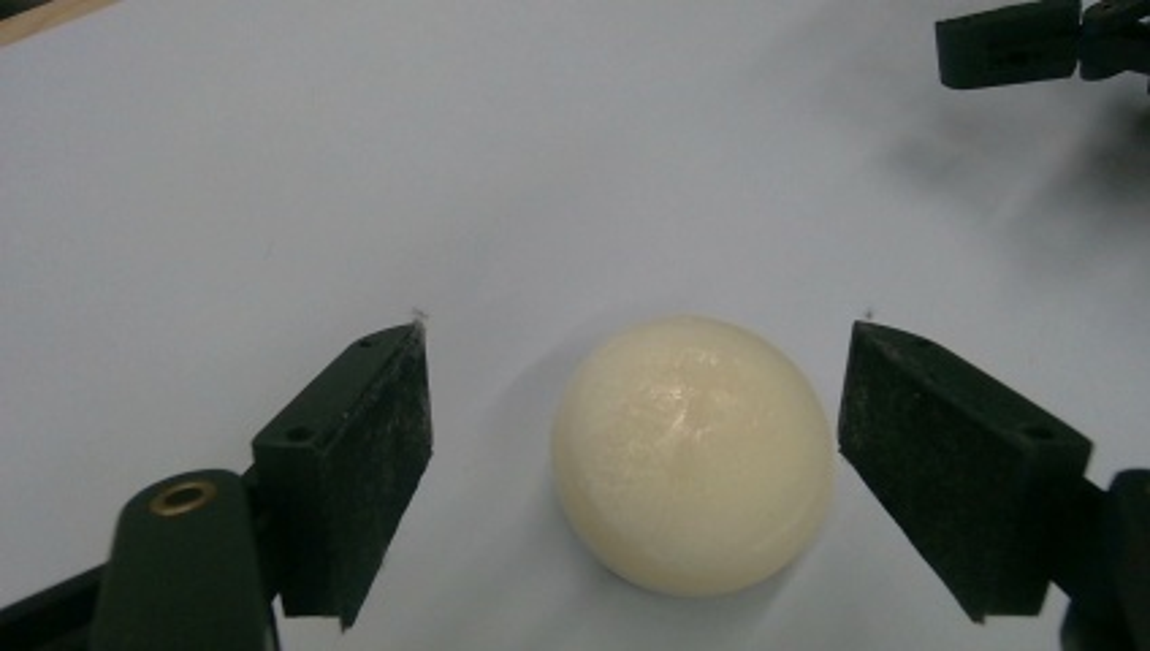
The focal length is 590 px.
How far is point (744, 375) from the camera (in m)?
0.14
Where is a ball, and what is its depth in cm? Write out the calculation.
Position in the image: (692, 454)
Opposite edges: (692, 316), (692, 595)
Size in the image = 595 - 316 = 279 px
Real size: about 6.4 cm
Distance = focal length * real size / size in the image = 590 * 6.4 / 279 = 13.5 cm
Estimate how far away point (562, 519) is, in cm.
15.5
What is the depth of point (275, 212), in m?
0.21
